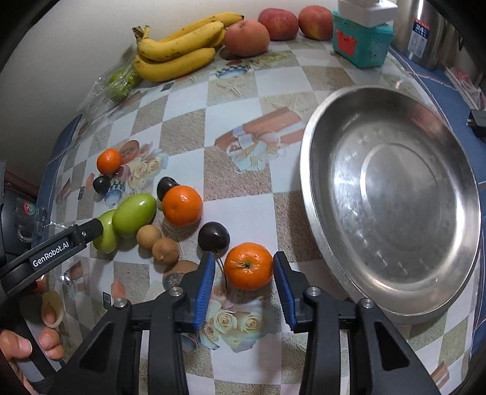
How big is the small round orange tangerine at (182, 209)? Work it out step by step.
Physical size ≈ 3.5 cm
Opposite edges: (182, 185), (182, 226)
Size in the image = 226 − 185 = 41 px
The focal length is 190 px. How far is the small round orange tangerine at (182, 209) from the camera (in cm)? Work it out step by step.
Depth = focal length × physical size / size in the image = 190 × 3.5 / 41 = 16.2 cm
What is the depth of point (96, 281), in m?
0.191
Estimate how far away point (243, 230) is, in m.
0.162
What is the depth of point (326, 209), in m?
0.135
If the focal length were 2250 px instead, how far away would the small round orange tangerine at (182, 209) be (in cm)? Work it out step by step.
Depth = focal length × physical size / size in the image = 2250 × 3.5 / 41 = 192.1 cm
